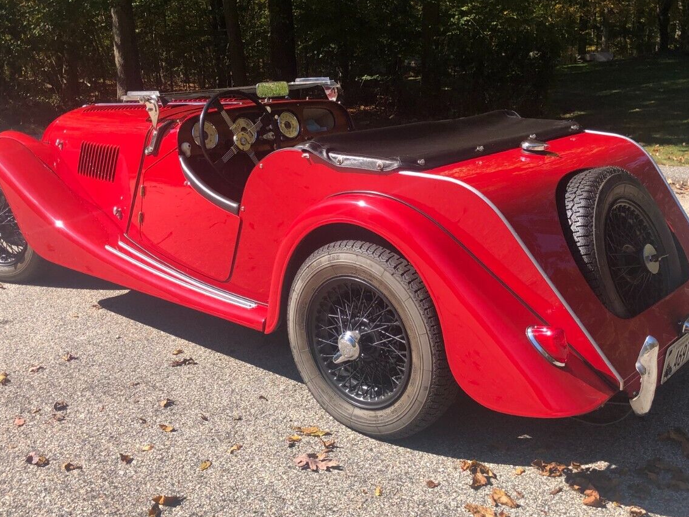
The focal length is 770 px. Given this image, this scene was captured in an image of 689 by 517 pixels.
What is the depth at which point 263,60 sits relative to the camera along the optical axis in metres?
16.3

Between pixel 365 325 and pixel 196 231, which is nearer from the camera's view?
pixel 365 325

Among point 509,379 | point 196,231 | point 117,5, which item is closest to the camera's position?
point 509,379

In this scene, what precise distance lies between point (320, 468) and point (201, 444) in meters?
0.58

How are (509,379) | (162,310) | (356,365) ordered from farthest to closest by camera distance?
(162,310), (356,365), (509,379)

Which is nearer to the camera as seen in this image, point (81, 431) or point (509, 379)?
point (509, 379)

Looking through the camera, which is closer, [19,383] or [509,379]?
[509,379]

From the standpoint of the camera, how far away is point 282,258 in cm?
354

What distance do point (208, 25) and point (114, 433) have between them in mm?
14173

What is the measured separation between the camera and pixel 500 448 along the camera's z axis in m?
3.29

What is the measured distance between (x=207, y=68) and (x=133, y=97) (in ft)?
41.2

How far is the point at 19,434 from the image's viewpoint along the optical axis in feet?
11.4

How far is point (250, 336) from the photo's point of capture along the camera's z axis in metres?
4.58

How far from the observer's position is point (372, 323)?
3294 mm

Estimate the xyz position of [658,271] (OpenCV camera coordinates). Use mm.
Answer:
(1376, 56, 3378)

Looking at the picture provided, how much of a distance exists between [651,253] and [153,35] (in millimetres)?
15091

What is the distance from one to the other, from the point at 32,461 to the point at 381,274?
1685 mm

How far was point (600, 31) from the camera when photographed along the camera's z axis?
30.0m

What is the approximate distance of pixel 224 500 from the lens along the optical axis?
2.99 metres

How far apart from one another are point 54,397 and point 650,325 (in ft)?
9.27

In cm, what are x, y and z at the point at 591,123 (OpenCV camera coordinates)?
(417, -228, 1302)

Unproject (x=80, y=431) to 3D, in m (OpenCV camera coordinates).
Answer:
(-1.20, 0.79, 3.51)

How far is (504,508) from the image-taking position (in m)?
2.90
